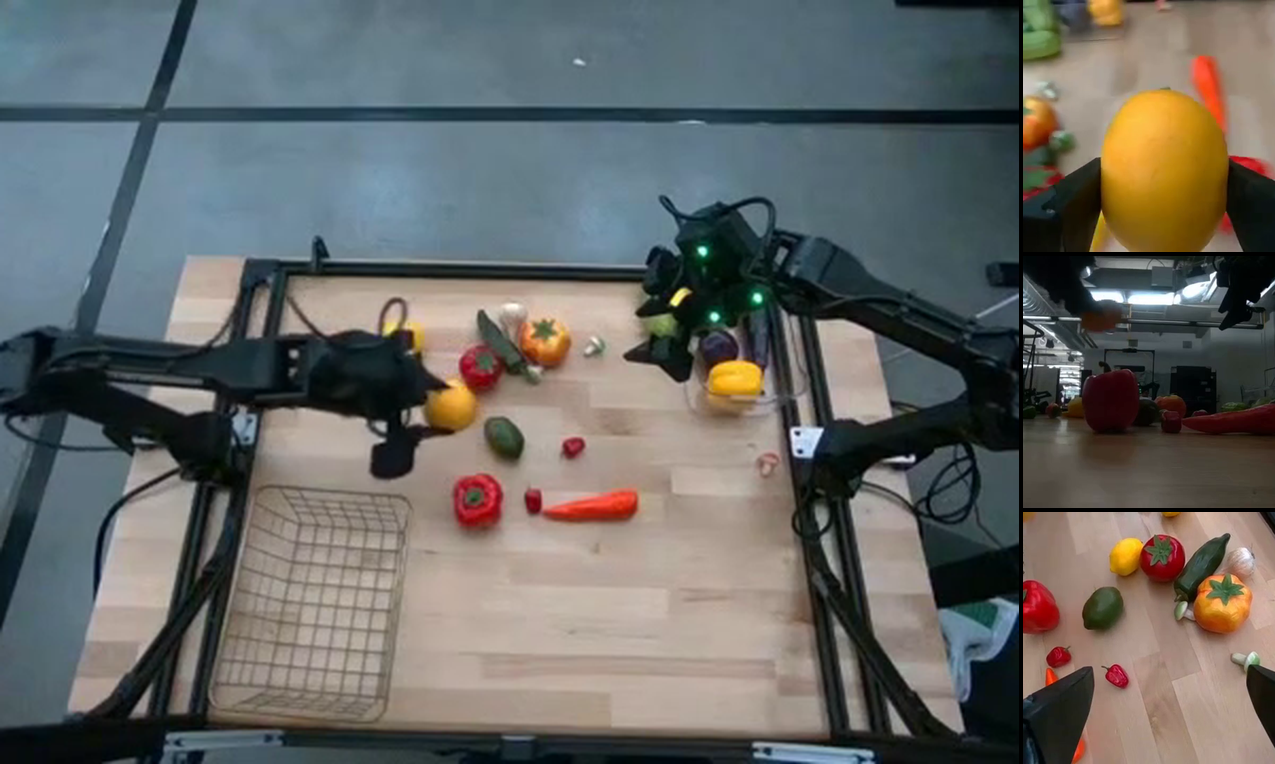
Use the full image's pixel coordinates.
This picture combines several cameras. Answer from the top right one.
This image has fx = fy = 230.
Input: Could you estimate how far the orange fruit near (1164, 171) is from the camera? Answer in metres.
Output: 0.080 m
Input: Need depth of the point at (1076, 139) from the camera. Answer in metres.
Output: 0.347 m
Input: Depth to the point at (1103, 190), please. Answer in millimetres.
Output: 90 mm
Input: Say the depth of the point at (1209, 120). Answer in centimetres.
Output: 9.2 cm
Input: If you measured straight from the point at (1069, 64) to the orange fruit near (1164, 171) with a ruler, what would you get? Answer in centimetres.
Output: 42.8 cm
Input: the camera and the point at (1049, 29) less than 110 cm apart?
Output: yes
